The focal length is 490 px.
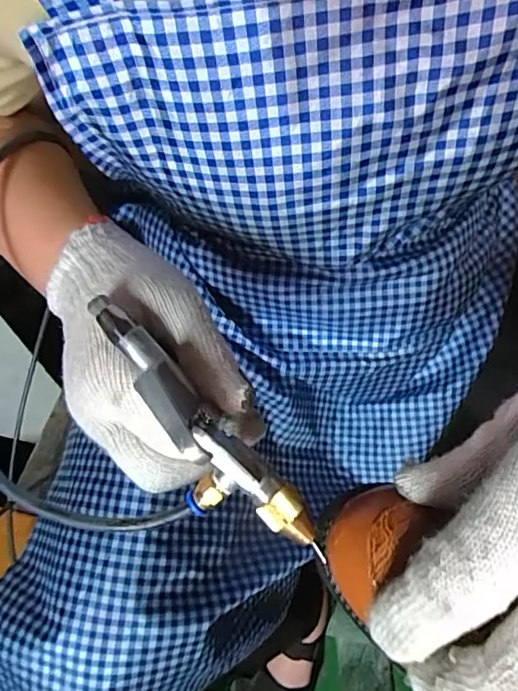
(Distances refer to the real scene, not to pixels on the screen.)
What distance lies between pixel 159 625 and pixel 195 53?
0.349 m

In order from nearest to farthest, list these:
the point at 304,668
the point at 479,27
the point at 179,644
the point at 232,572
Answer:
1. the point at 479,27
2. the point at 179,644
3. the point at 232,572
4. the point at 304,668

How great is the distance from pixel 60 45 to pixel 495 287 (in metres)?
0.415

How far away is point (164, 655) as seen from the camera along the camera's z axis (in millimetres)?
348

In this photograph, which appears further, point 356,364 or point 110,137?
point 356,364

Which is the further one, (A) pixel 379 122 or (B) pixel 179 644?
(B) pixel 179 644

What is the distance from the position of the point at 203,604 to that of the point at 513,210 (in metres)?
0.443

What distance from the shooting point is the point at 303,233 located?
0.277 m

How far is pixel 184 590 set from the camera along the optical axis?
0.364 metres

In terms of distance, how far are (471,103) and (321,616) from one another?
0.651m

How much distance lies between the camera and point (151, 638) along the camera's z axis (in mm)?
341

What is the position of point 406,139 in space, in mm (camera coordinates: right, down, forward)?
(68, -95, 226)

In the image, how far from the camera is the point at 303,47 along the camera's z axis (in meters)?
0.198

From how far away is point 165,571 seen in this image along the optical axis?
356 millimetres

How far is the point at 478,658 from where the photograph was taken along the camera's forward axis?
5.30 inches

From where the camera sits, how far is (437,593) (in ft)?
0.446

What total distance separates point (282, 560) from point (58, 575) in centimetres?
17.8

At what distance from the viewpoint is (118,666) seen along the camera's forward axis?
13.28 inches

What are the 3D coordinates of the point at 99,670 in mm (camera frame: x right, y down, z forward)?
(-109, 224, 336)

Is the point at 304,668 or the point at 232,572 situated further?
the point at 304,668

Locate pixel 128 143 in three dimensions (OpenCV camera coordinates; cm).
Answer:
(-6.4, -9.9, 23.9)

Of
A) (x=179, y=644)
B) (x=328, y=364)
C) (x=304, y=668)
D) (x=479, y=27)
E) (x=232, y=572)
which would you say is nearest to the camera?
(x=479, y=27)

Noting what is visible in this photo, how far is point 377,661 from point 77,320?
2.523ft
